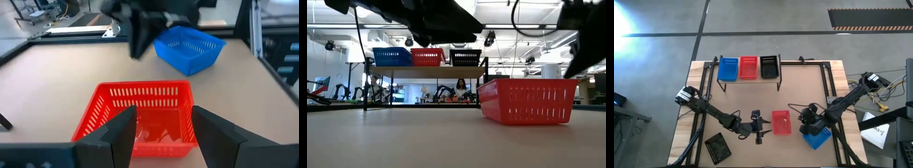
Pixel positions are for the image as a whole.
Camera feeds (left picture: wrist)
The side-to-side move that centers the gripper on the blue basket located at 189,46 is 3.8 inches to the right.
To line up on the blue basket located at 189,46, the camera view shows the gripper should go up.
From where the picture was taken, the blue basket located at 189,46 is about 16.7 inches away.
